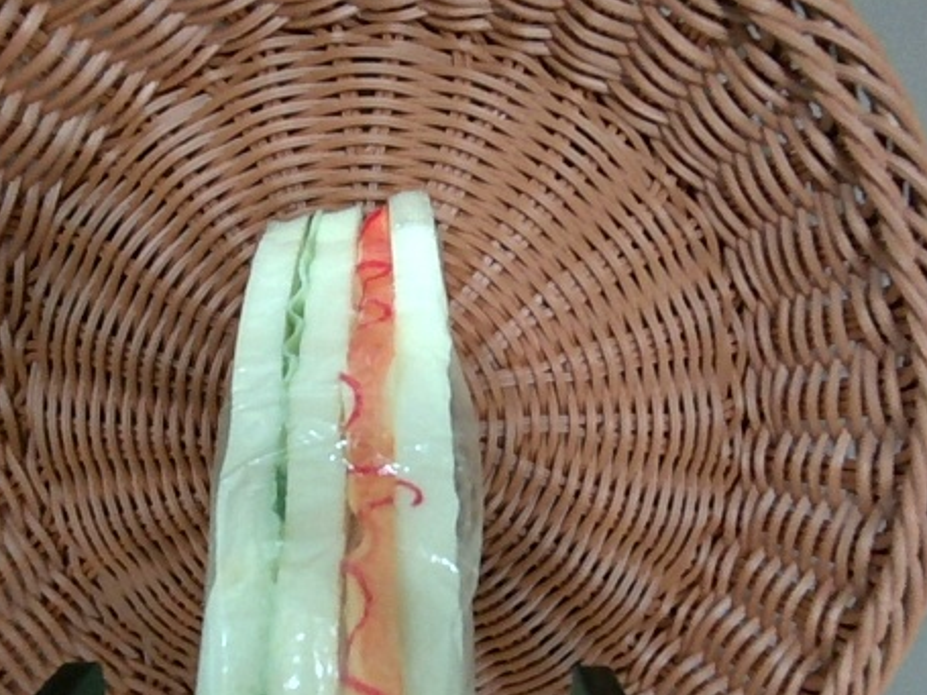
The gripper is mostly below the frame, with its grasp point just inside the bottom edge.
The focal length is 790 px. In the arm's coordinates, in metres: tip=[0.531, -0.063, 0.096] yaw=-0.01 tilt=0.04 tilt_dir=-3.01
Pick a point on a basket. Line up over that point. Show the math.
Basket: at (683, 333)
Where the gripper would land: (344, 677)
Error right in the image ≈ 0.089 m
Error up in the image ≈ 0.066 m
Image right, in the arm's axes = (cos(yaw), sin(yaw)) = (cos(-0.01), sin(-0.01)) = (1.000, -0.010)
Image up, in the arm's axes = (-sin(yaw), cos(yaw)) = (0.010, 1.000)
Move = error right × image right + error up × image up = 0.089 × (1.000, -0.010) + 0.066 × (0.010, 1.000) = (0.090, 0.065) m
Target = tip + move = (0.531, -0.063) + (0.090, 0.065) = (0.621, 0.002) m
Distance to move = √(0.090² + 0.065²) = 0.111 m
Already lined up (within 0.02 m)? 0.111 ≥ 0.02, so no
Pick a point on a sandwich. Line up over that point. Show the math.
Sandwich: at (347, 516)
Where the gripper would land: (344, 677)
Error right in the image ≈ 0.002 m
Error up in the image ≈ 0.036 m
Image right, in the arm's axes = (cos(yaw), sin(yaw)) = (cos(-0.01), sin(-0.01)) = (1.000, -0.010)
Image up, in the arm's axes = (-sin(yaw), cos(yaw)) = (0.010, 1.000)
Move = error right × image right + error up × image up = 0.002 × (1.000, -0.010) + 0.036 × (0.010, 1.000) = (0.002, 0.036) m
Target = tip + move = (0.531, -0.063) + (0.002, 0.036) = (0.533, -0.027) m
Distance to move = √(0.002² + 0.036²) = 0.036 m
Already lined up (within 0.02 m)? 0.036 ≥ 0.02, so no
